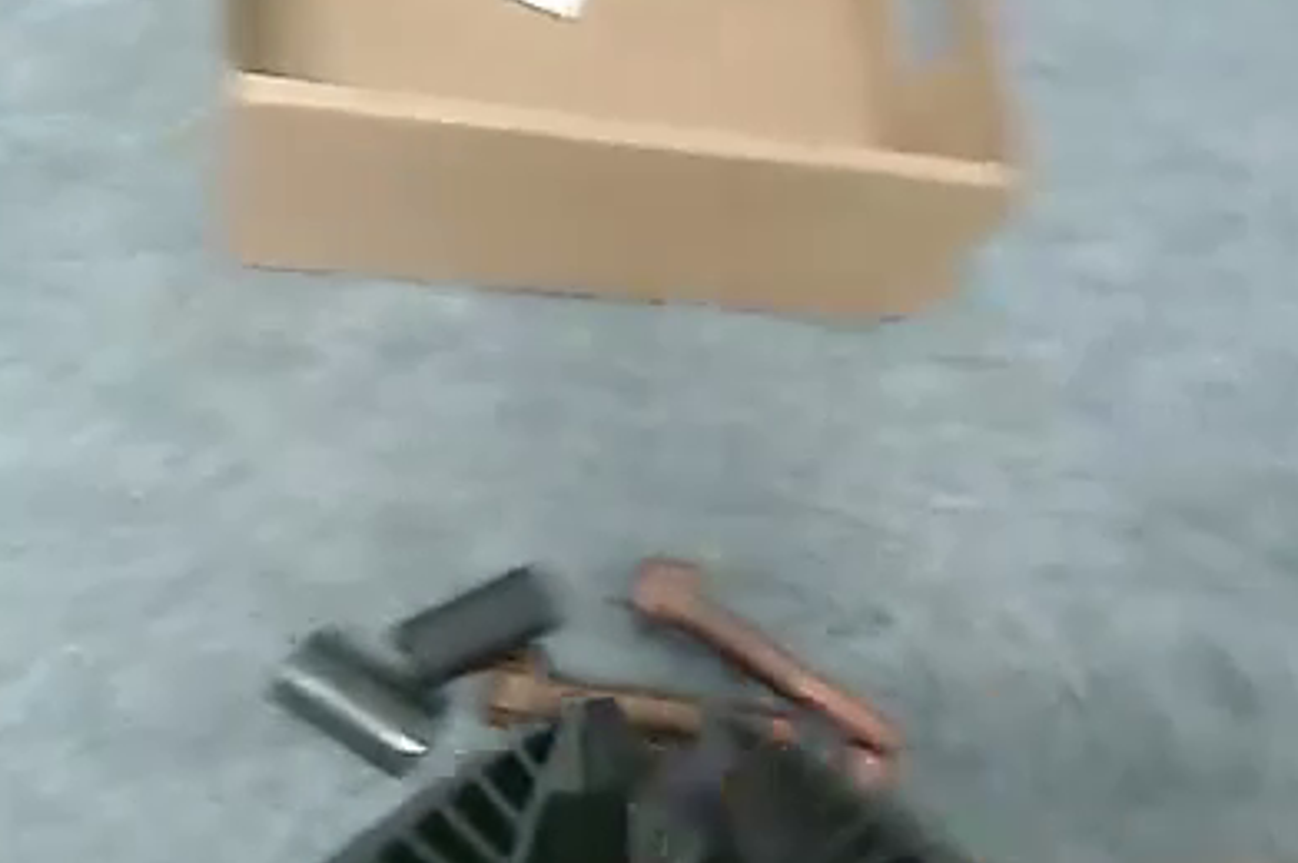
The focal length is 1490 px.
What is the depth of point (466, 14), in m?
0.427
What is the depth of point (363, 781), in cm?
33.1
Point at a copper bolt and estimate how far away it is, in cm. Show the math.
Pixel: (672, 599)
Edge pixels: (640, 573), (894, 724)
Span in the image = sqrt((894 - 640)^2 + (724 - 573)^2) = 295 px
Actual span ≈ 7.6 cm
Distance = focal length * actual span / span in the image = 1490 * 7.6 / 295 = 38.4 cm
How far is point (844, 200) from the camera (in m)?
0.370
